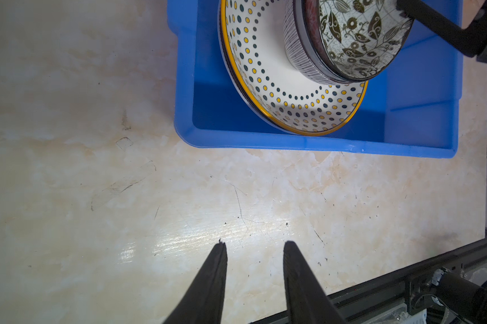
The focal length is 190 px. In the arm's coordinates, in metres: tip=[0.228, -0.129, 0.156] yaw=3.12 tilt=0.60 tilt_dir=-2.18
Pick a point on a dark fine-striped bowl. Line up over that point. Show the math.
Dark fine-striped bowl: pixel (294, 44)
Going straight down, the gripper lands at: (206, 194)
Offset right in the image ≈ 0.067 m
Offset up in the image ≈ 0.142 m
Image right, in the arm's axes = (cos(yaw), sin(yaw)) = (cos(3.12), sin(3.12)) = (-1.000, 0.022)
Image up, in the arm's axes = (-sin(yaw), cos(yaw)) = (-0.022, -1.000)
Move = offset right · image right + offset up · image up = 0.067 · (-1.000, 0.022) + 0.142 · (-0.022, -1.000) = (-0.070, -0.141) m
New position = tip + move = (0.228, -0.129) + (-0.070, -0.141) = (0.158, -0.270) m
Length of the move = √((-0.070)² + (-0.141)²) = 0.157 m
Lined up before the move (within 0.02 m)? 0.157 ≥ 0.02, so no
